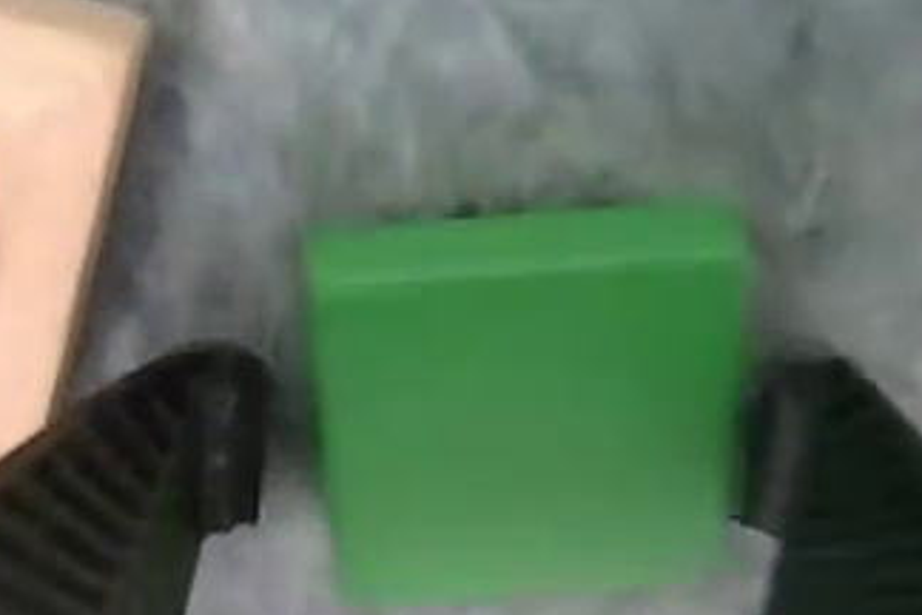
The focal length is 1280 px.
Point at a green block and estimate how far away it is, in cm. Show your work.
Pixel: (530, 377)
Opposite edges: (320, 423), (740, 386)
Span in the image = √((740 − 320)² + (423 − 386)²) = 422 px
True span ≈ 3.5 cm
Depth = focal length × true span ÷ span in the image = 1280 × 3.5 ÷ 422 = 10.6 cm
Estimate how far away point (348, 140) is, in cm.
10.4
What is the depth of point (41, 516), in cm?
9.4
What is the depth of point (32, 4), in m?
0.096
